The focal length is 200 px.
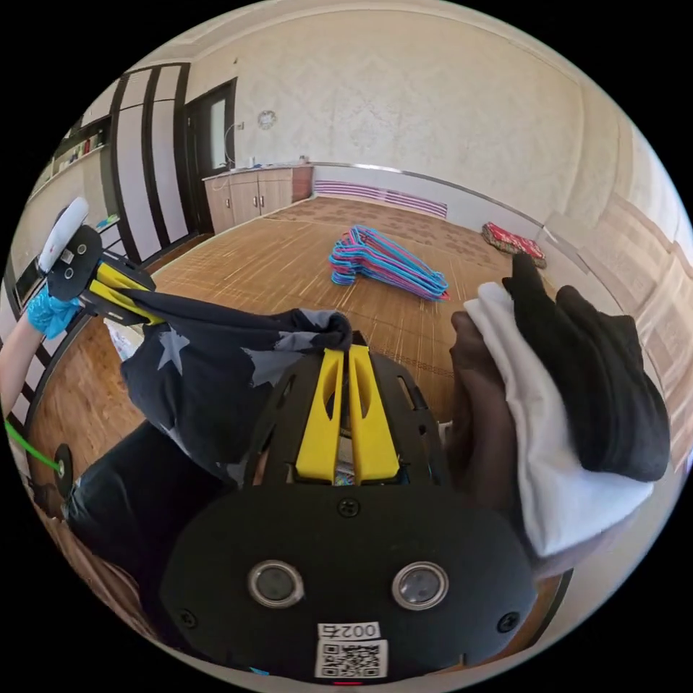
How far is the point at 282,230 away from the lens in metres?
0.91

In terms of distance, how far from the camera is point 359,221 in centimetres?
110.8

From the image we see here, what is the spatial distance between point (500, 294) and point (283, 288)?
50.0cm

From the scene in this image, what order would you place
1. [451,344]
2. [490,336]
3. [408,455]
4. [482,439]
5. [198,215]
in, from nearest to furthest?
[408,455]
[482,439]
[490,336]
[451,344]
[198,215]

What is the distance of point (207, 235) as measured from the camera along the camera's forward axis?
2.39m

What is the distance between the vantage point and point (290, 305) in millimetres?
482

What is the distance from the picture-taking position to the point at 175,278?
565mm

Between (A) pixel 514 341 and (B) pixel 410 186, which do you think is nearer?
(A) pixel 514 341

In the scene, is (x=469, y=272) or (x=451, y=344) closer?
(x=451, y=344)

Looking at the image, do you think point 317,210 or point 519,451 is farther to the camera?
point 317,210

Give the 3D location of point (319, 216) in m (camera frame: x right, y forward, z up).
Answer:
(-0.173, 1.136, 0.823)

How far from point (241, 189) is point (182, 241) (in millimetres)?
1590

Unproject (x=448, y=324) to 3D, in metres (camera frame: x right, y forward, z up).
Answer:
(0.272, 0.502, 0.060)

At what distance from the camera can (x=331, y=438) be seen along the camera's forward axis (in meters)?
0.07

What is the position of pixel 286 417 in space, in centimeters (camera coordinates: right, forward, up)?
(-2.3, 7.3, -2.7)

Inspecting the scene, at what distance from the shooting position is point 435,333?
469 millimetres

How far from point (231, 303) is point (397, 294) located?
1.513 feet

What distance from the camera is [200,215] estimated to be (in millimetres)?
2175

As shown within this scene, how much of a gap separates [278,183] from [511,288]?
194.4cm

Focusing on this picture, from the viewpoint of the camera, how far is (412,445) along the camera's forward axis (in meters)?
0.07

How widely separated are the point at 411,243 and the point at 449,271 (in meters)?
0.29

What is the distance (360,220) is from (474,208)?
1172 mm

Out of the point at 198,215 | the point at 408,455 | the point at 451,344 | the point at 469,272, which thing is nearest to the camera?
the point at 408,455
